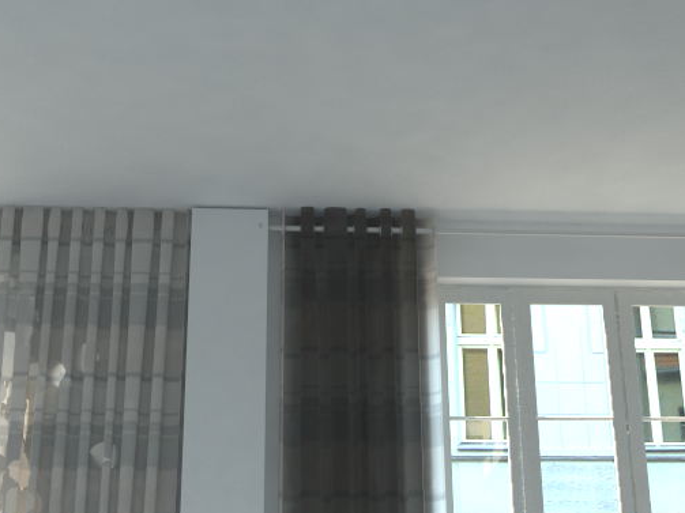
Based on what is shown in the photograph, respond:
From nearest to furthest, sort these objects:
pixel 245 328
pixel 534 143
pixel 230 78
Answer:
pixel 230 78
pixel 534 143
pixel 245 328

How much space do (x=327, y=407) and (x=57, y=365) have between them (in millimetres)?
1289

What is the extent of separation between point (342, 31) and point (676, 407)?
8.91 feet

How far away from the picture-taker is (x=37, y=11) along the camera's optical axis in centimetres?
447

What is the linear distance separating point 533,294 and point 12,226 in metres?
2.61

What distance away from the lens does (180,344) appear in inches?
229

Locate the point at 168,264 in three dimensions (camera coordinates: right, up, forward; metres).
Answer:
(-0.85, -0.04, 5.92)

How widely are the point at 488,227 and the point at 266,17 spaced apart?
2116 mm

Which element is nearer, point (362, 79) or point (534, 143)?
point (362, 79)

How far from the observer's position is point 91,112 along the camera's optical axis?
5156 millimetres

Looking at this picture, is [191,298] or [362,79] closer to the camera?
[362,79]

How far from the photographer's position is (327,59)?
477 cm

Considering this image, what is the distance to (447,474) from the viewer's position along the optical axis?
579cm

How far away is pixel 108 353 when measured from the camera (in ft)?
19.0

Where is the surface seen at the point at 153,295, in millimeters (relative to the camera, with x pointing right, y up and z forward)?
(-920, -194, 5926)

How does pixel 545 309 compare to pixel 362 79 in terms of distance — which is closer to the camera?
pixel 362 79

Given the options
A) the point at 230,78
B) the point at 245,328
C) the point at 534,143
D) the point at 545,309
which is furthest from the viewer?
the point at 545,309

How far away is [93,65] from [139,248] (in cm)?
134

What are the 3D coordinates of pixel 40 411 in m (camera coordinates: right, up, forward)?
(-1.39, -0.72, 5.60)

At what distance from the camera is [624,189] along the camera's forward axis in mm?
5878

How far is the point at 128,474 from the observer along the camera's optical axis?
550cm

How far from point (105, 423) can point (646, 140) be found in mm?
2784

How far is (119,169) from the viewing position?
5.65m
